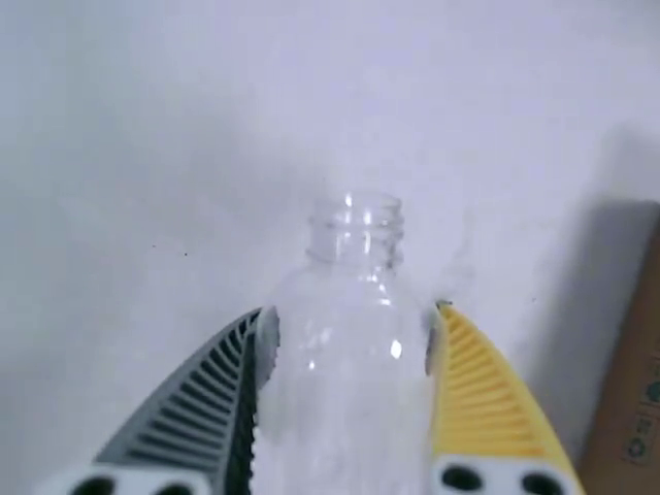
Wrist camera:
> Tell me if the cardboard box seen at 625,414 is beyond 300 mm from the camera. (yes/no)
no
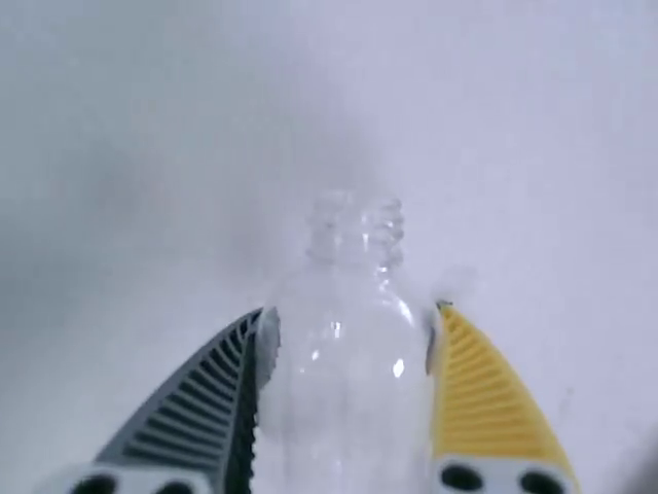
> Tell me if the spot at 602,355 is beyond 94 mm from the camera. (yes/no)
yes
